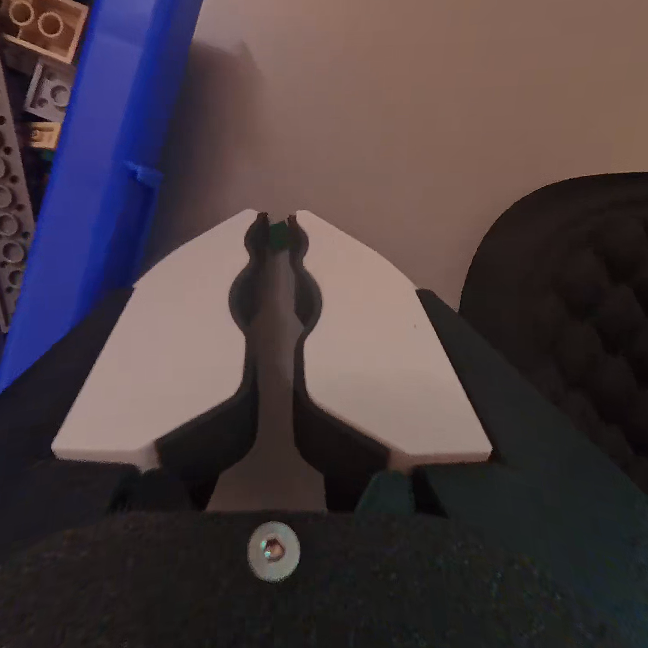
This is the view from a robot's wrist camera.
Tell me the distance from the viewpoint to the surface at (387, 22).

12.9 centimetres

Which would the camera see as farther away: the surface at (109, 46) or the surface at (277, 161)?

the surface at (277, 161)

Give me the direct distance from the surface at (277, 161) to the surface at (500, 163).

7.4 centimetres

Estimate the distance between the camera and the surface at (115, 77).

7.9 centimetres

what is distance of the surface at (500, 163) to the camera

14.6 centimetres

